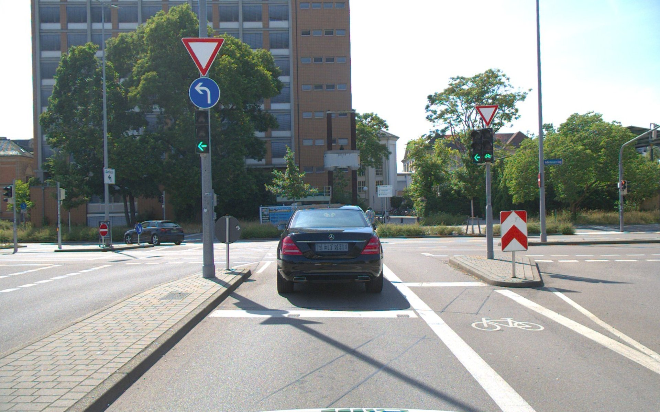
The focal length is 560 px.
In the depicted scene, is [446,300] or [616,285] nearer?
[446,300]

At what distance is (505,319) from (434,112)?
203 feet

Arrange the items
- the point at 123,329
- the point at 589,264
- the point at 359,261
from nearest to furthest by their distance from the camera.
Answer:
the point at 123,329 → the point at 359,261 → the point at 589,264

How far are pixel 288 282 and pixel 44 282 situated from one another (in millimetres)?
6723

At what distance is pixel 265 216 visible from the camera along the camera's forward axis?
48706 mm

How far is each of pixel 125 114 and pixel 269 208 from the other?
14619mm

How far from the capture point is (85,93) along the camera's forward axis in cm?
4687

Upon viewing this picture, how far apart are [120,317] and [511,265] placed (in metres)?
8.84

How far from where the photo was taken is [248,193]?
57.5 metres

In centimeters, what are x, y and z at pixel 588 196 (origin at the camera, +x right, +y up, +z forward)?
(2287, 57, 5020)

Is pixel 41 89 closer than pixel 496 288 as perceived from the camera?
No

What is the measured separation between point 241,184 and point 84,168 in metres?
13.8

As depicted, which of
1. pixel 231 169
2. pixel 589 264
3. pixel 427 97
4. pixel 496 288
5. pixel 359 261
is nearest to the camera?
pixel 359 261

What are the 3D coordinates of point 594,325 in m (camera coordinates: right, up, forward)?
(3.31, -1.50, 7.09)

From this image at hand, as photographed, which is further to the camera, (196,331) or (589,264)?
(589,264)

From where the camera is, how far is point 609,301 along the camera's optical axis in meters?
8.68

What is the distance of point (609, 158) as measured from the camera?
126 feet

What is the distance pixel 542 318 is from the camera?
296 inches

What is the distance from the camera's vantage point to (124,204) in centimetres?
5351

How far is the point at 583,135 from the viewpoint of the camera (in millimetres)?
40519

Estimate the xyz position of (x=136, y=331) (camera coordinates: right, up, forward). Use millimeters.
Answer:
(-2238, -1387, 6261)

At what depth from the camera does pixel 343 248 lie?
8737 mm

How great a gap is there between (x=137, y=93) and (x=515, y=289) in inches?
1688
